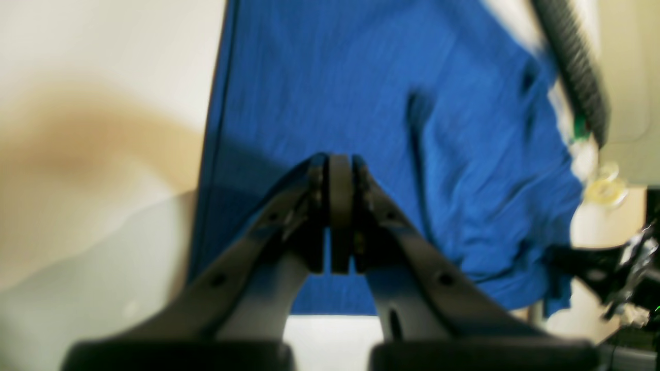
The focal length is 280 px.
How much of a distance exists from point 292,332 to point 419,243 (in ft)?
0.49

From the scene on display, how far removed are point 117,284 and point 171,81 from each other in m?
0.11

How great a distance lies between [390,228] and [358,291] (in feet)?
0.51

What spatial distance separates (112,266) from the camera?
0.14 metres

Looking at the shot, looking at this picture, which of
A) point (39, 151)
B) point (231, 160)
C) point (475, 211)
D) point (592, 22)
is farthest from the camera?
point (592, 22)

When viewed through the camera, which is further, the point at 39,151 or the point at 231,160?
the point at 231,160

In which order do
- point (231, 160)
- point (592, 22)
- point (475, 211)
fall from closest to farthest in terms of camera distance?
point (231, 160) → point (475, 211) → point (592, 22)

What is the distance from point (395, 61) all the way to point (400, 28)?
0.110ft

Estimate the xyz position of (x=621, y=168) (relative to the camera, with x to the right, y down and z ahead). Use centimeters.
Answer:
(64.5, -4.6, 62.2)

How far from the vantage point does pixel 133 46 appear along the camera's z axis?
0.466 feet

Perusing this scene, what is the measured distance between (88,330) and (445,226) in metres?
0.28

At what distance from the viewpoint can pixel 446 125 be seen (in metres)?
0.29

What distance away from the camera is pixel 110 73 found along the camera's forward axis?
136mm

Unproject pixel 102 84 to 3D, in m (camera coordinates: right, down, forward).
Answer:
(-0.113, -0.050, 0.134)

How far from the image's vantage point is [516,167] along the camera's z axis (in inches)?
14.85

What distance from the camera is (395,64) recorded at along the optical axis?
24.8 cm

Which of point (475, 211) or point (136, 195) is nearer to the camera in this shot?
point (136, 195)

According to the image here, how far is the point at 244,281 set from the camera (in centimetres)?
6.2

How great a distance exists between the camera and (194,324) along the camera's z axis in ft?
0.17

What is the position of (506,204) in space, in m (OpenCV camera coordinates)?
(0.227, 0.021, 0.369)

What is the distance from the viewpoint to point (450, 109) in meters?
0.29

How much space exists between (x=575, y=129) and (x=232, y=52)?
625 mm

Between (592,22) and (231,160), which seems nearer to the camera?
(231,160)
